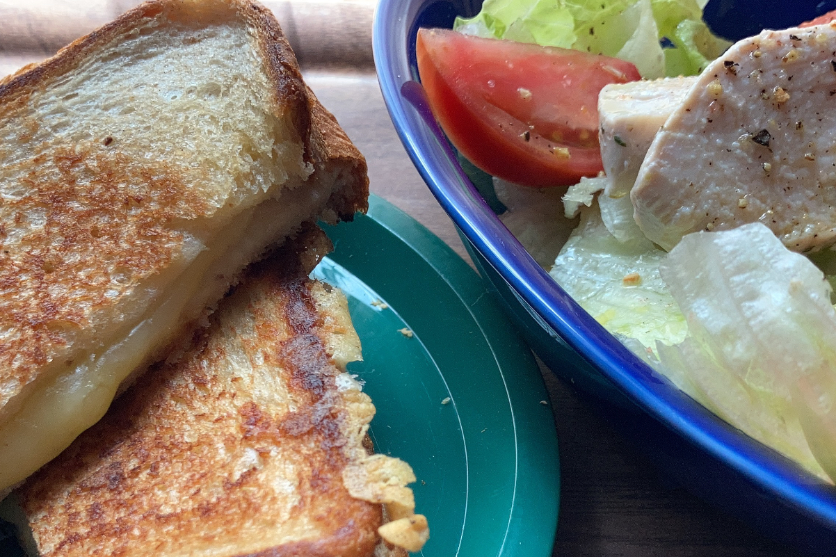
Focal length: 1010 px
Depth-wise, the tomato wedge at column 517, row 103 or the sandwich half at column 231, row 523: which comes first? Tell me briefly. Going with the sandwich half.
I need the actual distance from the tomato wedge at column 517, row 103 to the sandwich half at column 231, row 523, not the on-screen one. Answer in a sentence. They're about 119 millimetres apart.
The spot at column 67, row 119 is how far from the spot at column 30, row 484? Tell me briefly. Approximately 82 millimetres.
please estimate depth for the spot at column 539, row 485
Tell me briefly. Maybe 204 millimetres.
